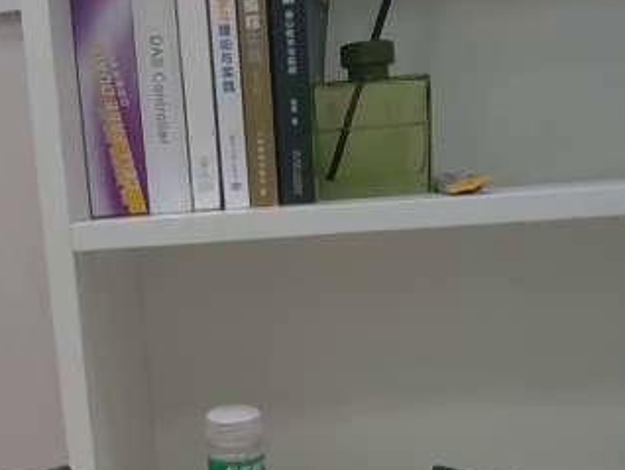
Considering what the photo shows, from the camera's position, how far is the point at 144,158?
21.60 inches

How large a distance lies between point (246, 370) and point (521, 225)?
0.956ft

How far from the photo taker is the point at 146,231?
0.491 m

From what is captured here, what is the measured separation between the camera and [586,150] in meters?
0.748

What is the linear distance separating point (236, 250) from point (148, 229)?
0.246 m

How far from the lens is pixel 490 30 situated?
73.6cm

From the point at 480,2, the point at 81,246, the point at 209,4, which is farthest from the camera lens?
the point at 480,2

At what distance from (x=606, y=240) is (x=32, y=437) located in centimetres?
58.9

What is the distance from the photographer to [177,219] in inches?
19.42

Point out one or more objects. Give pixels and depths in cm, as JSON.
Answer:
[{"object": "reed diffuser", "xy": [372, 130], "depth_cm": 61.0}]

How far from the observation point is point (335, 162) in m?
0.611

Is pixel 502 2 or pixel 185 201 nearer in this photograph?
pixel 185 201

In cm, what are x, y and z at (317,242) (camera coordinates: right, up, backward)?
(0.3, -0.9, -74.0)

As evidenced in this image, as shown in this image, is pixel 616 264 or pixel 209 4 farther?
pixel 616 264

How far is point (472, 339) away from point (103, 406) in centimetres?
37.3

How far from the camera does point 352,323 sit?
2.454 ft

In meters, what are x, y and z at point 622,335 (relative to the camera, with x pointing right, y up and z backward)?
(0.289, -0.096, -0.763)

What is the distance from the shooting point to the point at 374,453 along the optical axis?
759mm
